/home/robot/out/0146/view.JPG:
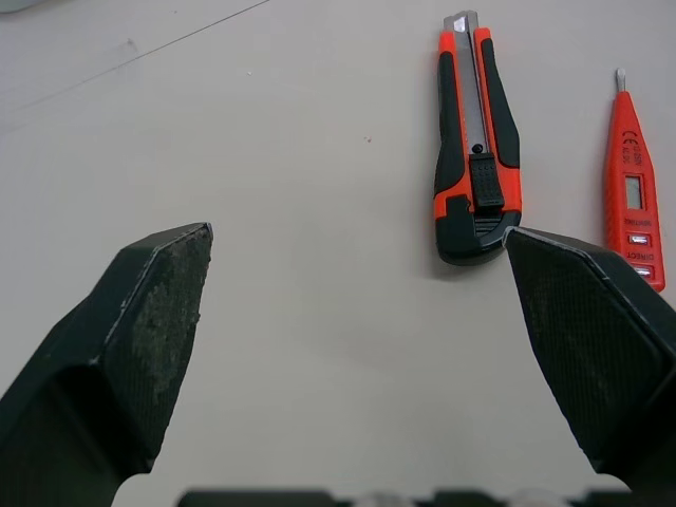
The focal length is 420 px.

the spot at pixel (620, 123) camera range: 0.197 m
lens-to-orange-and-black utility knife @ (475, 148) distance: 0.199 m
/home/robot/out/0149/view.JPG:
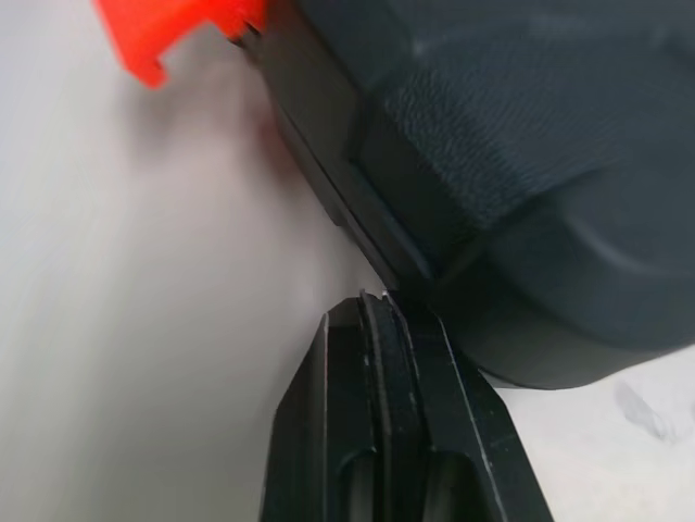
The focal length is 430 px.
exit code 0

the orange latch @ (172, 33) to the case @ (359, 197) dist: 0.059 m
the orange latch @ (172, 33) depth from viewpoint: 0.093 m
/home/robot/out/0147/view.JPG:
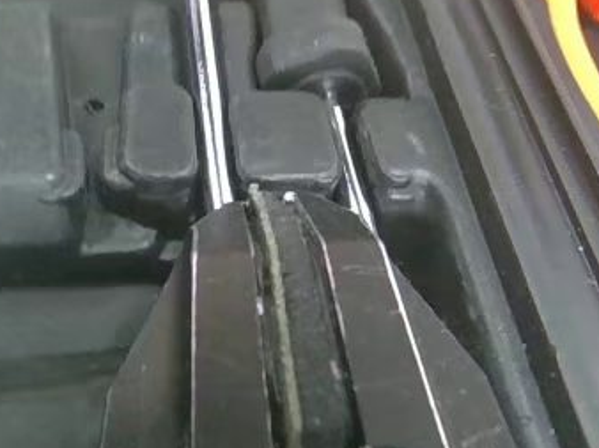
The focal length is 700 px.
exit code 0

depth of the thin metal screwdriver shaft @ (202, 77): 0.124 m
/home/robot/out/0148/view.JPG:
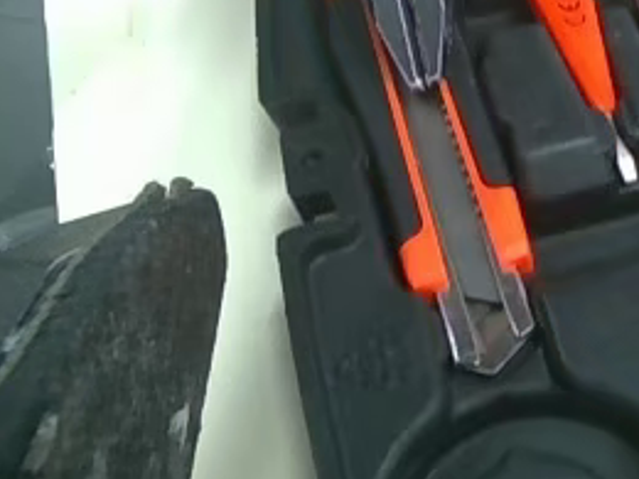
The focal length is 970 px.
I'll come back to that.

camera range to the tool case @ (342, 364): 0.197 m
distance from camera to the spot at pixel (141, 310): 0.081 m
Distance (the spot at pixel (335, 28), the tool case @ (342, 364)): 0.093 m
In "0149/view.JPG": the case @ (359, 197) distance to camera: 0.074 m
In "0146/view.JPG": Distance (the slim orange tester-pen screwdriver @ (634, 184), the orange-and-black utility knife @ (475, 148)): 0.071 m
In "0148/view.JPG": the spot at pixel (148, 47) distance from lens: 0.289 m
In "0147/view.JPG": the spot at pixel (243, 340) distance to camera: 0.066 m
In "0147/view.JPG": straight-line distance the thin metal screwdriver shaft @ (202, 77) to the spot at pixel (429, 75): 0.042 m
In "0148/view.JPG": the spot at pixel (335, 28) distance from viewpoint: 0.247 m
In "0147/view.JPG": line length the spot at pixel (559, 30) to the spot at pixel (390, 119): 0.045 m
